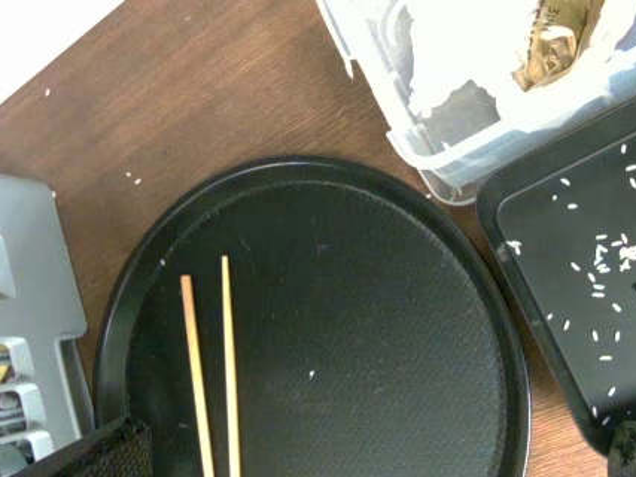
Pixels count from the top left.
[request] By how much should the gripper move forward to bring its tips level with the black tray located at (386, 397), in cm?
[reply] Roughly 20.9 centimeters
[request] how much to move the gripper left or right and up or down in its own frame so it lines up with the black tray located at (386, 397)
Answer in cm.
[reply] Right by 0.5 centimeters, down by 16.1 centimeters
